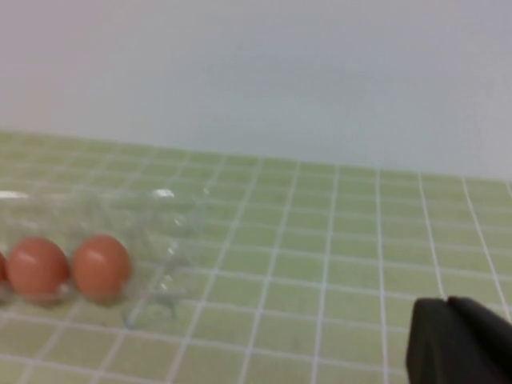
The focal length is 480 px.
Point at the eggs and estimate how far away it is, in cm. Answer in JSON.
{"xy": [37, 267], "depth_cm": 36.0}
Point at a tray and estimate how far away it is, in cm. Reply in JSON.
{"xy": [172, 240], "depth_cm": 45.2}
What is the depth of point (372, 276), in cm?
41.7
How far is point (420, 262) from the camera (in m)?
0.43
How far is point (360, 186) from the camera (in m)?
0.54
